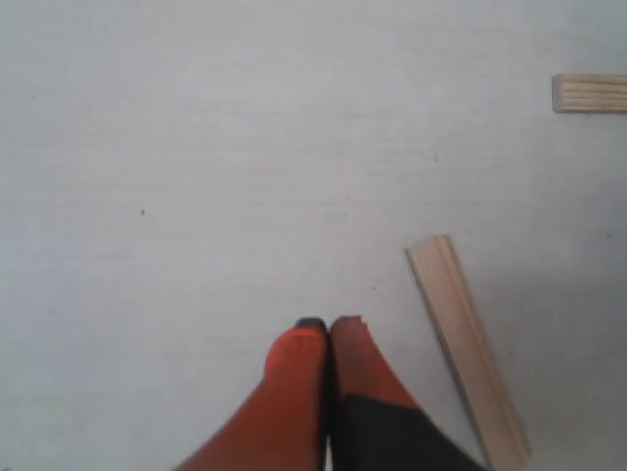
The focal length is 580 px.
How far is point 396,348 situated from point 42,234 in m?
0.15

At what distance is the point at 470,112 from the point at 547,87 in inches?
1.78

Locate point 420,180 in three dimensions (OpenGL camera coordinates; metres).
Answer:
(0.048, 0.025, -0.257)

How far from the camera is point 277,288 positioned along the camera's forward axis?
23.9 centimetres

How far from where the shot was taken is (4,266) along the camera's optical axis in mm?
211

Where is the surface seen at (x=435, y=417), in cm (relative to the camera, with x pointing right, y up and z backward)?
(5.3, -8.0, -25.9)

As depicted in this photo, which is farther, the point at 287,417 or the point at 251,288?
the point at 251,288

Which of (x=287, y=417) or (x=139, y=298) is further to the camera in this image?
(x=139, y=298)

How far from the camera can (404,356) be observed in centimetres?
25.5

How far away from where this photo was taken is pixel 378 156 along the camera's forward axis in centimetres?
25.2

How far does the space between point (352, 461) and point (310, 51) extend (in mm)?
202

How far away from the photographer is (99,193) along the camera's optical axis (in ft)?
0.72

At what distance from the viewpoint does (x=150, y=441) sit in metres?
0.23

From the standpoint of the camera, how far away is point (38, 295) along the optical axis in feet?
0.70

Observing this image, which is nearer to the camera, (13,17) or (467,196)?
(13,17)

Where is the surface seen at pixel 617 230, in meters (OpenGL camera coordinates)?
(0.151, 0.002, -0.287)

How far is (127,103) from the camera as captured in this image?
0.729 ft

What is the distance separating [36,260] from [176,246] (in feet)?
0.16

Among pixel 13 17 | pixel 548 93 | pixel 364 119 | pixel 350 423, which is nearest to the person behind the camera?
pixel 350 423

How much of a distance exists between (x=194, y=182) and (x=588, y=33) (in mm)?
209

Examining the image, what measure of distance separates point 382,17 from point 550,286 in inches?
5.83

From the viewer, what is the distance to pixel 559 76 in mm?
275

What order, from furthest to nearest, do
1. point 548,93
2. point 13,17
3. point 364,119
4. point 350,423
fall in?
point 548,93
point 364,119
point 13,17
point 350,423
